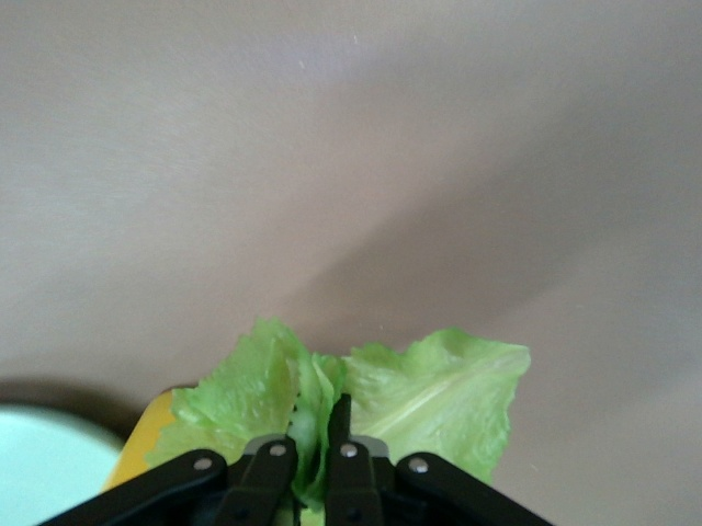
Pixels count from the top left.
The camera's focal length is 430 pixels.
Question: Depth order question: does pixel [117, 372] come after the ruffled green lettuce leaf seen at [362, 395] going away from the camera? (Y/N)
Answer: Y

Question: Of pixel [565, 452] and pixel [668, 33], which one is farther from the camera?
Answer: pixel [565, 452]

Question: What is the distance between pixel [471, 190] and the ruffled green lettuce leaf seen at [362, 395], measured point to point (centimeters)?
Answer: 12.9 centimetres

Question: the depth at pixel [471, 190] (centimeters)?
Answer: 23.0 centimetres

